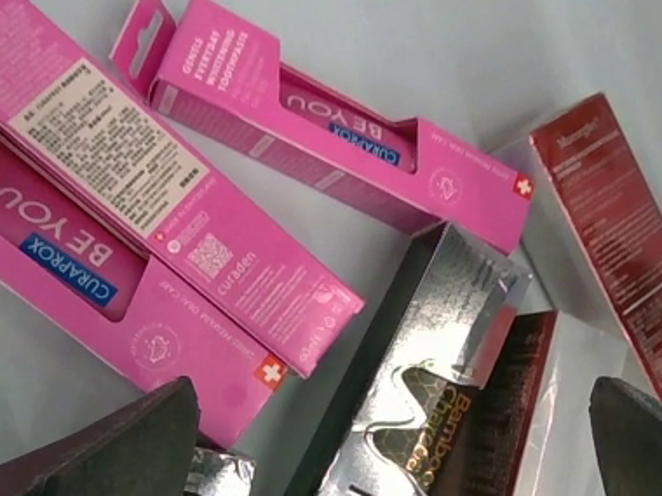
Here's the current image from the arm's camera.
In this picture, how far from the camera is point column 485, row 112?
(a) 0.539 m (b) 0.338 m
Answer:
b
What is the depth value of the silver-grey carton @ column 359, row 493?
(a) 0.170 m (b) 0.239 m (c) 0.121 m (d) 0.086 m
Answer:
b
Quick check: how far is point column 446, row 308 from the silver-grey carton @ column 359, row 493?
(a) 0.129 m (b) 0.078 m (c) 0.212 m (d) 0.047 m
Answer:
b
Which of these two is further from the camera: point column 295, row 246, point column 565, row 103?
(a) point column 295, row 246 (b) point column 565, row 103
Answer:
b
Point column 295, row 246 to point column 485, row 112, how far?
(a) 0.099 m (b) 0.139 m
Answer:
b
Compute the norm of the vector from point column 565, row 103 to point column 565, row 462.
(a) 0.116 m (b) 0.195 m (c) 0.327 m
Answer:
b
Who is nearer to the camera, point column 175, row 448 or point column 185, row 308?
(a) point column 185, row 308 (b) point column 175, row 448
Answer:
b
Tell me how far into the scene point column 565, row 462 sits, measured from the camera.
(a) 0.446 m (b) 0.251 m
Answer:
b
